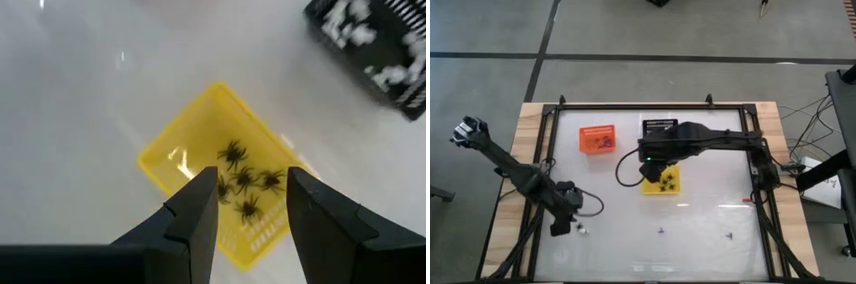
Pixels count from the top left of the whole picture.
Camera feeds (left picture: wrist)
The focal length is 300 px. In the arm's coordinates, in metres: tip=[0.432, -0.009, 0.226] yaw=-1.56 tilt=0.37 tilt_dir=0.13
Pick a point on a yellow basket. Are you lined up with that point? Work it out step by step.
Yellow basket: at (179, 149)
Where the gripper would land: (249, 151)
Gap right in the picture ≈ -0.078 m
Gap up in the picture ≈ 0.002 m
Picture right, in the arm's axes = (cos(yaw), sin(yaw)) = (cos(-1.56), sin(-1.56)) = (0.011, -1.000)
Picture up, in the arm's axes = (-sin(yaw), cos(yaw)) = (1.000, 0.011)
Move = gap right × picture right + gap up × picture up = -0.078 × (0.011, -1.000) + 0.002 × (1.000, 0.011) = (0.001, 0.078) m
Target = tip + move = (0.432, -0.009) + (0.001, 0.078) = (0.433, 0.069) m
Length of the move = √(0.001² + 0.078²) = 0.078 m
Lined up (within 0.02 m)? 0.078 ≥ 0.02, so no
